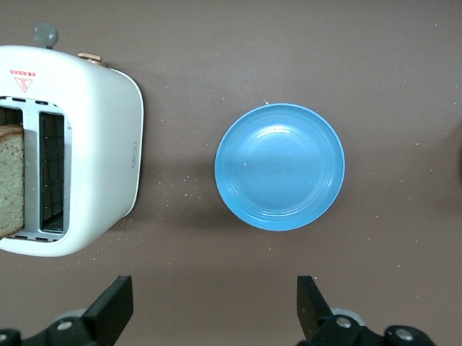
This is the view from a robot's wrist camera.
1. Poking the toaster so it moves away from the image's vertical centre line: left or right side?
Right.
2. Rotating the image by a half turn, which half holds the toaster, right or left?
Right.
